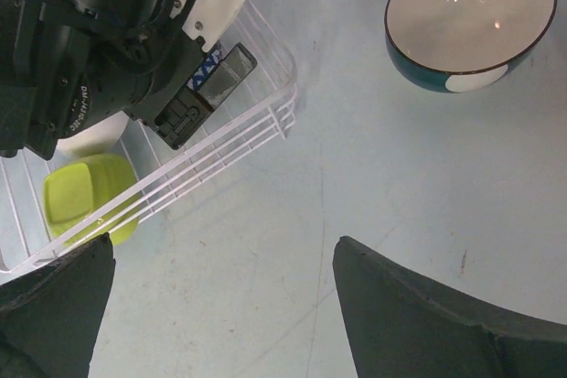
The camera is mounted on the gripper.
Along the camera's viewing axis, the lime green bowl located at <95, 178> is 15.0 inches out.
The fingertips would draw even with the blue-and-white patterned bowl located at <466, 26> after a forward move of 9.7 inches.
To line up with the lime green bowl located at <95, 178>, the gripper must shift left.
To be in line with the blue-and-white patterned bowl located at <466, 26>, the fingertips should slide 8.3 inches to the right.
